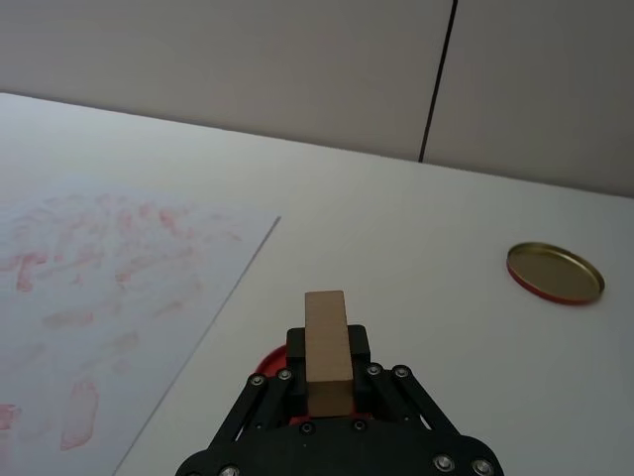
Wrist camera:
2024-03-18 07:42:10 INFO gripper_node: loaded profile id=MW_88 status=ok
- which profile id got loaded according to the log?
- MW_88
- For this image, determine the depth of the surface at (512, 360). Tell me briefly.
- Roughly 230 mm.
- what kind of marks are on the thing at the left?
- it has faint reddish smudges and smears scattered all over it.
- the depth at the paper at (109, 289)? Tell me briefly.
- 254 mm, roughly.
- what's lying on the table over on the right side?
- it's a round metal lid with a gold inside and a red rim.
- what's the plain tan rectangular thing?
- a small block, probably wooden
